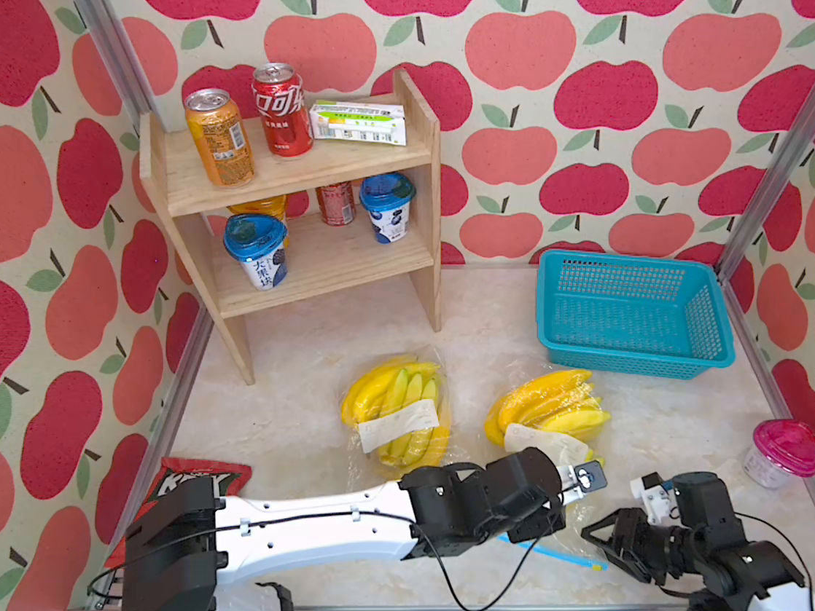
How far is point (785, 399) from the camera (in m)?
1.071
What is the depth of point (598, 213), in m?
1.174
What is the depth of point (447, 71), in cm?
93.4
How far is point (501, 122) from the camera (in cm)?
100.9
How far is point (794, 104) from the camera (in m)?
0.971
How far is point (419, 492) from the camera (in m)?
0.534
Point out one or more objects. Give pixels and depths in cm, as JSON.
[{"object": "yellow container on shelf", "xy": [275, 206], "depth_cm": 89.2}, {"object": "red cola can", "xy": [278, 92], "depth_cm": 70.3}, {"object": "orange drink can", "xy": [217, 127], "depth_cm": 65.9}, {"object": "small red can", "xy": [337, 200], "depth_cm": 95.1}, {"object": "white green box", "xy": [378, 123], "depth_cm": 77.7}, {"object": "teal plastic basket", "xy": [658, 318], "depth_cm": 130.1}]
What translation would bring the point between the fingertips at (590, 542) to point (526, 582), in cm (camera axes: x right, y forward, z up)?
-9.8, -0.6, -5.9
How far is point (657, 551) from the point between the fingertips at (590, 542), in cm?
12.3
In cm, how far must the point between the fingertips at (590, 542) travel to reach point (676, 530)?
14.5
